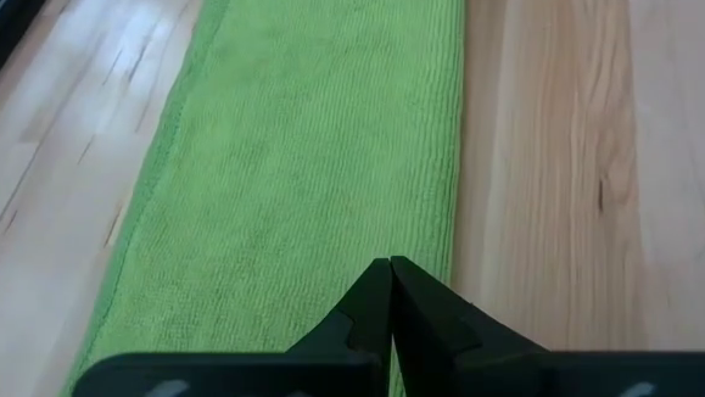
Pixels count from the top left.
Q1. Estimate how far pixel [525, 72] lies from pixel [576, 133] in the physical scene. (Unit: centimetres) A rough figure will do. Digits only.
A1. 3

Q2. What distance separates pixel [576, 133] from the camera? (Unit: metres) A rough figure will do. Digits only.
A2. 0.13

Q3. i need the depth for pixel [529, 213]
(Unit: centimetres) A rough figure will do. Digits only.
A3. 13

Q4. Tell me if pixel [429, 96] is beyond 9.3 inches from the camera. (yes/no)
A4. No.

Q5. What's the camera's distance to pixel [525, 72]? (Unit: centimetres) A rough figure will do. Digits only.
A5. 15

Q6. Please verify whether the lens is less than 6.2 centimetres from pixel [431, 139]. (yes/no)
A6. No.

